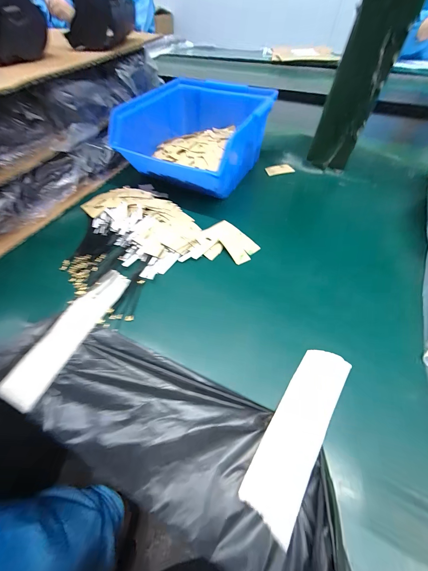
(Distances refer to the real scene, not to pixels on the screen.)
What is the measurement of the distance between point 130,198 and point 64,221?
0.246ft

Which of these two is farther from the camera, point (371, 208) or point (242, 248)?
point (371, 208)

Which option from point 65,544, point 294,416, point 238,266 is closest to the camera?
point 294,416

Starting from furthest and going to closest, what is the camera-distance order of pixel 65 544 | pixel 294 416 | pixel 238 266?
pixel 65 544 → pixel 238 266 → pixel 294 416

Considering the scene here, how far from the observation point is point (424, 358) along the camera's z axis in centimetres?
14.5

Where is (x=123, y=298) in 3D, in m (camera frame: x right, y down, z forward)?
(-0.065, 0.009, 0.158)

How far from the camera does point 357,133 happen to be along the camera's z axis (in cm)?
23.4

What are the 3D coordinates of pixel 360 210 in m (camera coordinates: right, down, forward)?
(0.153, -0.081, 0.257)

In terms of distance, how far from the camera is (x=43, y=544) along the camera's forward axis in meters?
0.200

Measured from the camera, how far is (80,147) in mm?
211

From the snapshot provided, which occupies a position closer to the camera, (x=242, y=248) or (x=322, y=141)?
(x=242, y=248)

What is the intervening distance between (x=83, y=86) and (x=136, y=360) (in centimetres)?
23.6

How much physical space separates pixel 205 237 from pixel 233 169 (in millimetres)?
86

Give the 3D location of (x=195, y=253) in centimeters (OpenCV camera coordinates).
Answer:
(-1.7, -2.7, 18.6)

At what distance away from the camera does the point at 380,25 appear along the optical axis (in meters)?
0.183

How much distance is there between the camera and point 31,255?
21.9 centimetres

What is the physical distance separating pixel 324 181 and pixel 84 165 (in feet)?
0.850

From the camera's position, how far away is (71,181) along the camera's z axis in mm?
216

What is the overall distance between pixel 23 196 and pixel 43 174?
28mm

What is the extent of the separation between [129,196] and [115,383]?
175 mm

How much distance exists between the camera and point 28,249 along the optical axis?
214 mm

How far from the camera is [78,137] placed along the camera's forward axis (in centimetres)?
19.8

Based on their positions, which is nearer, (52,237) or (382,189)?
(52,237)
